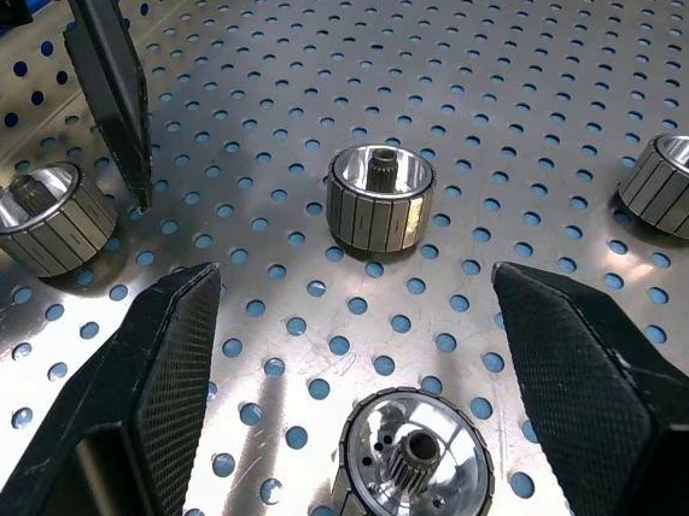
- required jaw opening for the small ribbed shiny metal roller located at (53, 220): 3.6 centimeters
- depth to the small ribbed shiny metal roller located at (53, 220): 14.8 centimeters
